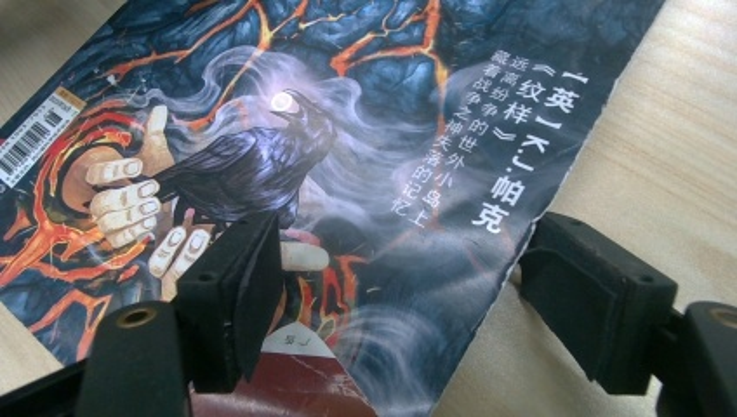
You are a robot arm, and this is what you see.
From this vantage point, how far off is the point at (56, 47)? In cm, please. 17.2
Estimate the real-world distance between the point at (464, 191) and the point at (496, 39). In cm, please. 5.5
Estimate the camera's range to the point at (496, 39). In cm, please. 12.4
